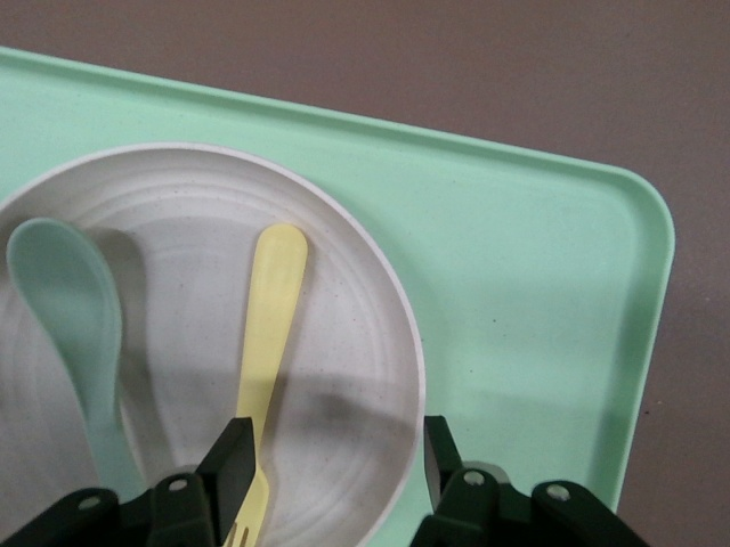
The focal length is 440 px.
How far must the jaws travel forward to reach the level of the plate located at [355, 376]?
=> 0.036 m
Distance and direction, both horizontal and vertical, from the gripper's aim to the fork located at [268, 341]?
=> 0.031 m to the left, then 0.029 m up
How much approach distance remains between the fingertips and the fork located at [268, 341]?
=> 0.026 m
how much sideways and how much vertical for the gripper to target the plate located at [355, 376]
=> 0.006 m to the right, then 0.010 m up
